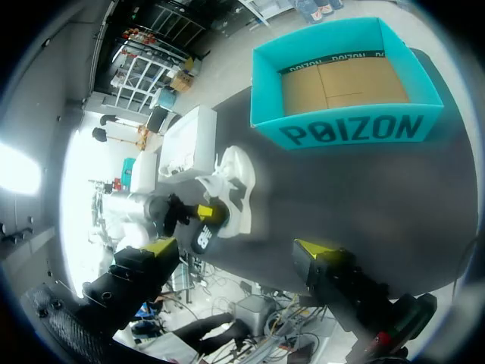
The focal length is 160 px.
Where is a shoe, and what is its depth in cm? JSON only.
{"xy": [231, 183], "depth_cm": 45.9}
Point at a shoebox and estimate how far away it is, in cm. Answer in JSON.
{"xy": [337, 83], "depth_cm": 31.8}
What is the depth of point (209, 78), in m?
2.311
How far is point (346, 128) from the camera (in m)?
0.242
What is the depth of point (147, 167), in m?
1.113
